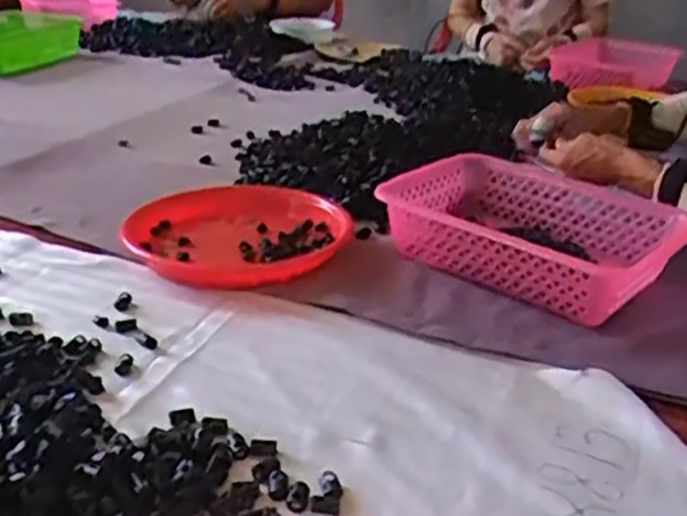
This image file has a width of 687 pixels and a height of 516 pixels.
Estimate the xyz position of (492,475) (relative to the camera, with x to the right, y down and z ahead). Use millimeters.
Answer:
(104, 152, 525)

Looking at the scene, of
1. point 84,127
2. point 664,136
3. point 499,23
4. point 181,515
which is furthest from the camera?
point 499,23

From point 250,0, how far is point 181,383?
127.0cm

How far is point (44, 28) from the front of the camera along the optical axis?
55.53 inches

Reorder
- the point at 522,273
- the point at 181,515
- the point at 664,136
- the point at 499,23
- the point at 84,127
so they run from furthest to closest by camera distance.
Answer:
the point at 499,23 → the point at 84,127 → the point at 664,136 → the point at 522,273 → the point at 181,515

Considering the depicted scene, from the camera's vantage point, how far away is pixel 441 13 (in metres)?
1.603

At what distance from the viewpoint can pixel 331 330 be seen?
68.6cm

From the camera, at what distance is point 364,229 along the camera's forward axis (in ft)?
2.774

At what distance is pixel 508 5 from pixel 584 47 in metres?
0.345

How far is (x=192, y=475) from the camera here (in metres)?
0.497

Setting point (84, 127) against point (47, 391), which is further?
point (84, 127)

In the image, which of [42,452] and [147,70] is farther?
[147,70]

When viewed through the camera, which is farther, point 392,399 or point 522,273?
point 522,273

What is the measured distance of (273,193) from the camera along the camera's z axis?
0.892 meters

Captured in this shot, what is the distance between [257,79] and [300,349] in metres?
0.778

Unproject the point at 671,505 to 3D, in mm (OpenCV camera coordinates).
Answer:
(213, 161, 488)

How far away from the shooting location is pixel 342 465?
529 mm

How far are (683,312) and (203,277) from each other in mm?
438

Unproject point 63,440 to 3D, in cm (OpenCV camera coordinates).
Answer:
(-18.5, 12.0, 49.6)

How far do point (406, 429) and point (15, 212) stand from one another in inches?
23.04

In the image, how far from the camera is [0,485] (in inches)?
17.70

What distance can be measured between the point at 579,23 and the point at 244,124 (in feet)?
1.745

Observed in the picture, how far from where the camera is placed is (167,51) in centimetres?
146.5
